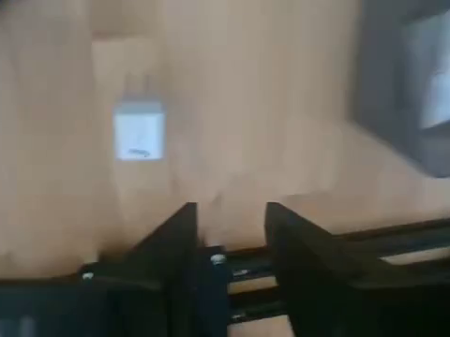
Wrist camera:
**What distance lies between the white cube and the tips of the gripper in mm? Just the number.**
122

